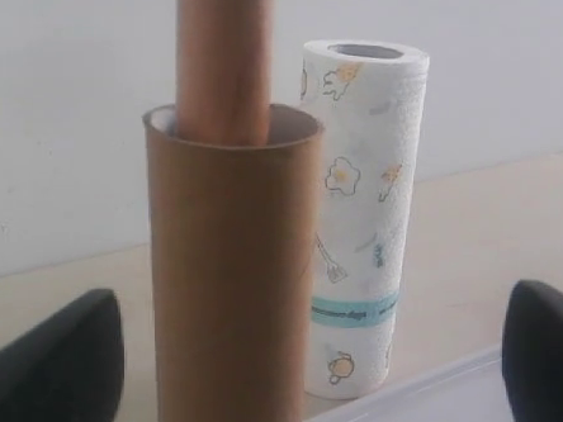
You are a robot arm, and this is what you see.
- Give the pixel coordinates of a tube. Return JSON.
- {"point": [235, 321]}
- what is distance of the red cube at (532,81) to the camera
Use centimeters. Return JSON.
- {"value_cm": null}
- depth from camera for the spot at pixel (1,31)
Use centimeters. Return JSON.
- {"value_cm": 49.3}
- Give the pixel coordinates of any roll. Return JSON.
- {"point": [368, 207]}
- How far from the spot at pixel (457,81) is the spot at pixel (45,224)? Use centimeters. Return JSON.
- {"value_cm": 47.4}
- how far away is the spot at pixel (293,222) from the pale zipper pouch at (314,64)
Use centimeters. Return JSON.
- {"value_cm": null}
